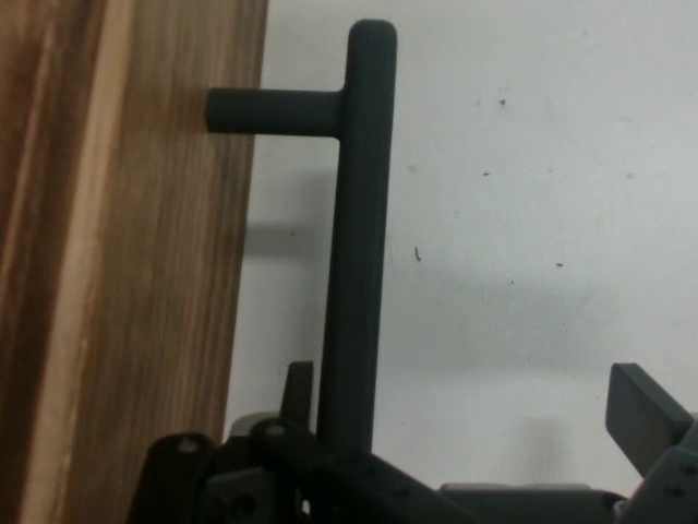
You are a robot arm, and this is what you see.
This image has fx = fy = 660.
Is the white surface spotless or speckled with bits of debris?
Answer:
Speckled with small dark bits
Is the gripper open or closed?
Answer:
Open
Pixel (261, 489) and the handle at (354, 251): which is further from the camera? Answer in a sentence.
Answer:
The handle at (354, 251) is the farther one.
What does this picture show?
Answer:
A black bar handle attached to a wooden surface, seen above a white surface with small dark specks, with the dark gripper's fingers at the bottom edge.
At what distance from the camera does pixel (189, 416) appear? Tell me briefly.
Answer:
Around 20cm.
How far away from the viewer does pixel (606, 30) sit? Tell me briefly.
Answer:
Roughly 27cm.
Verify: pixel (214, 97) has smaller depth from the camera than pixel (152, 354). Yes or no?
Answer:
no
